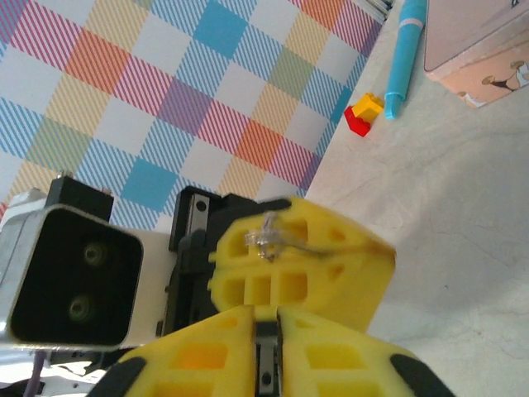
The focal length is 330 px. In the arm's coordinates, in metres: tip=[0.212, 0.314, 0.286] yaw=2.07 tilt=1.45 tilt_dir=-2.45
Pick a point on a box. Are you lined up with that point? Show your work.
Box: at (476, 54)
Going straight down, the gripper lands: right of the image
Gap right in the image ≈ 0.111 m (measured parallel to the ground, though from here the point appears left of the landing spot)
Gap up in the image ≈ 0.297 m
Image right, in the arm's axes = (cos(yaw), sin(yaw)) = (cos(2.07), sin(2.07)) = (-0.479, 0.878)
Image up, in the arm's axes = (-sin(yaw), cos(yaw)) = (-0.878, -0.479)
Move = gap right × image right + gap up × image up = 0.111 × (-0.479, 0.878) + 0.297 × (-0.878, -0.479) = (-0.314, -0.045) m
New position = tip + move = (0.212, 0.314) + (-0.314, -0.045) = (-0.102, 0.269) m
Distance to move = √((-0.314)² + (-0.045)²) = 0.317 m
Lined up (within 0.02 m)? 0.317 ≥ 0.02, so no
